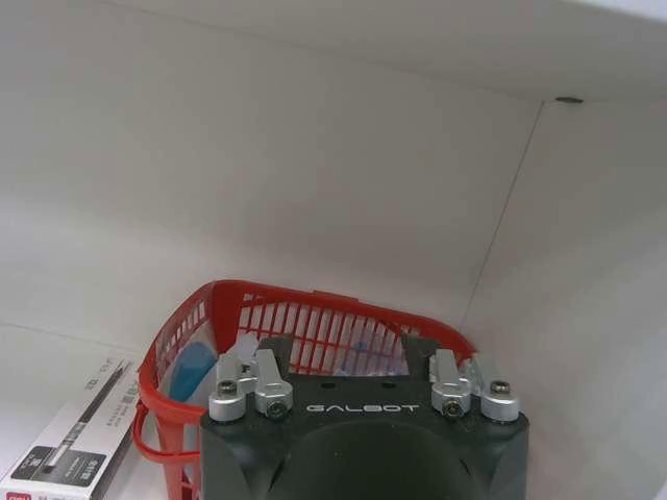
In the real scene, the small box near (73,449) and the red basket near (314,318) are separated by 22 centimeters, point to point.
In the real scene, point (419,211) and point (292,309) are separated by 15 centimeters, point to point.
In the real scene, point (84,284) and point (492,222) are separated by 40 centimeters, point to point.
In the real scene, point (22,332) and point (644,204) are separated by 54 centimeters, point to point.
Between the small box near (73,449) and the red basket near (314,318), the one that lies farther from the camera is the red basket.
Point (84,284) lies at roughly 41 centimeters from the camera.
